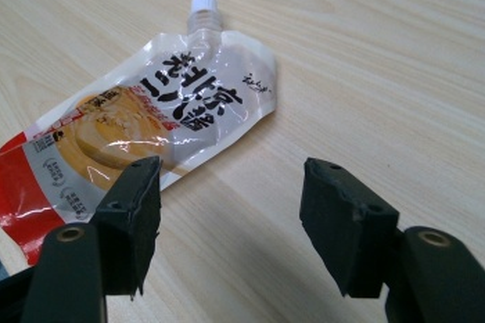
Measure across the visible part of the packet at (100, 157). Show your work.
Real span ≈ 16.2 cm
Endpoints: (6, 231), (253, 39)
Apparent span = √((253 − 6)² + (231 − 39)²) = 313 px
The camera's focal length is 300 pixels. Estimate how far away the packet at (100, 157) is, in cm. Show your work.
Distance = focal length × real span / apparent span = 300 × 16.2 / 313 = 15.5 cm
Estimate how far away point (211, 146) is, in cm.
15.3
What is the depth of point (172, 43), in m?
0.189
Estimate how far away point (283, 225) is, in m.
0.134
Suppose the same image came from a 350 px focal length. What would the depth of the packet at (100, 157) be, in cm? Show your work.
Distance = focal length × real span / apparent span = 350 × 16.2 / 313 = 18.1 cm
